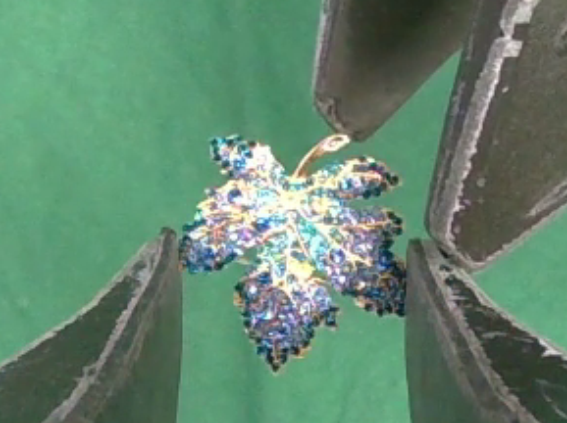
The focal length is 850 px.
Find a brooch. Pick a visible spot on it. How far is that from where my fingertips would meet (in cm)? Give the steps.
Where the fingertips would meet: at (298, 259), depth: about 14.9 cm
Brooch: at (281, 214), depth: about 14.8 cm
Ahead = object depth - fingertip depth = 14.8 - 14.9 = -0.1 cm
Right of the fingertips: about -0.3 cm
Down from the fingertips: about -0.8 cm
Distance = sqrt(ahead^2 + right^2 + down^2) = sqrt((-0.1)^2 + (-0.3)^2 + (-0.8)^2) = 0.9 cm
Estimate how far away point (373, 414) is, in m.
0.329
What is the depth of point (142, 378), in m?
0.095
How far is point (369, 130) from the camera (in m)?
0.168
